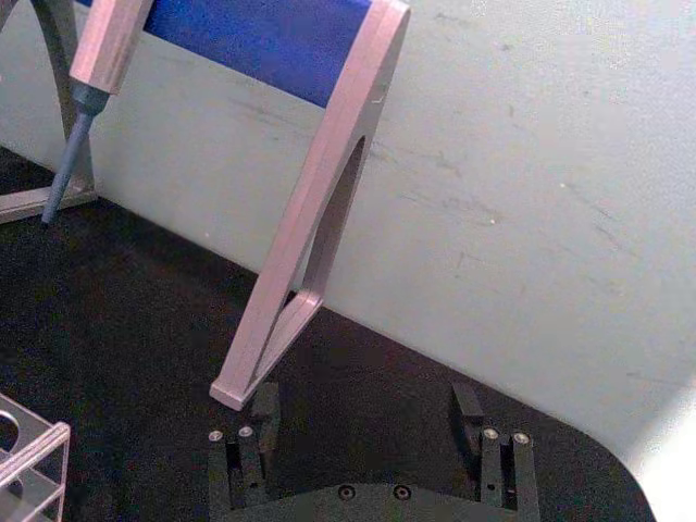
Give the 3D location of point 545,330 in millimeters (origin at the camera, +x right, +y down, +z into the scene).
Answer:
(189, 65, 403)

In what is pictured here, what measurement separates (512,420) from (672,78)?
0.307 metres

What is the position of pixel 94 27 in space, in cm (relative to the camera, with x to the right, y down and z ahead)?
(-15.1, -14.0, 25.5)

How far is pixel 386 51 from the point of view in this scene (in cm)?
24.6

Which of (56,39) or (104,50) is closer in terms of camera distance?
(104,50)

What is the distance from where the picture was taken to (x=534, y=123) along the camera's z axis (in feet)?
1.141

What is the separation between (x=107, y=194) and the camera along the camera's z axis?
48.8 centimetres

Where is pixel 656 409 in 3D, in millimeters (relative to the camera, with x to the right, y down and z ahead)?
(293, 140, 400)

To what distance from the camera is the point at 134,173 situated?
1.542 feet

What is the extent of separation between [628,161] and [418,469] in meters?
0.290

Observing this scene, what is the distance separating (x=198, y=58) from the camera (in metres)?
0.409

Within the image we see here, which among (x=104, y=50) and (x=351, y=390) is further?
(x=351, y=390)

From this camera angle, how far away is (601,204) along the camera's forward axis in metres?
0.355

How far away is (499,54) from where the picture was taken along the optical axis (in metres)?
0.338

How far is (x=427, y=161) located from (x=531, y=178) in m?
0.089

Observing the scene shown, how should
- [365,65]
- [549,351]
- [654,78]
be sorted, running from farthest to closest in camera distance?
1. [549,351]
2. [654,78]
3. [365,65]

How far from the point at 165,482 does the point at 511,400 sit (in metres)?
0.322

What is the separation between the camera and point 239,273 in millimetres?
451

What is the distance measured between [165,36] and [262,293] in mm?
179

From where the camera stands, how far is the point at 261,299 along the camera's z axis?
0.919 ft

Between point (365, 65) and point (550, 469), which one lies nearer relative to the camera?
point (365, 65)

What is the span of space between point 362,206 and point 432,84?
12.3 centimetres

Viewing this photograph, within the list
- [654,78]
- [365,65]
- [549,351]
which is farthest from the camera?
[549,351]
